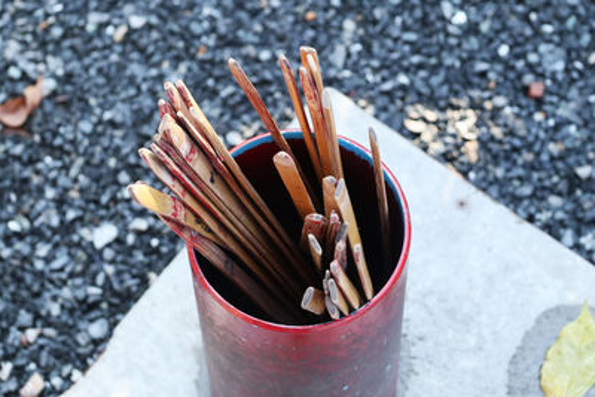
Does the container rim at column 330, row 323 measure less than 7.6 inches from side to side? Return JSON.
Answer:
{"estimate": true}
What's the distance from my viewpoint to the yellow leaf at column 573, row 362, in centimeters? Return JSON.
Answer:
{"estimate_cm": 81.7}
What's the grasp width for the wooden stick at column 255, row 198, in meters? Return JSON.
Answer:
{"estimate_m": 0.008}
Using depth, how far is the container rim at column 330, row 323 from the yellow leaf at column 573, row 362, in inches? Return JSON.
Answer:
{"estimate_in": 9.9}
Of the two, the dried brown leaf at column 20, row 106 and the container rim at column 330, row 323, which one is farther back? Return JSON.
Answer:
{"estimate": "dried brown leaf"}
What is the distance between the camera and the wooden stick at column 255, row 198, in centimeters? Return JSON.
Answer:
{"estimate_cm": 63.9}
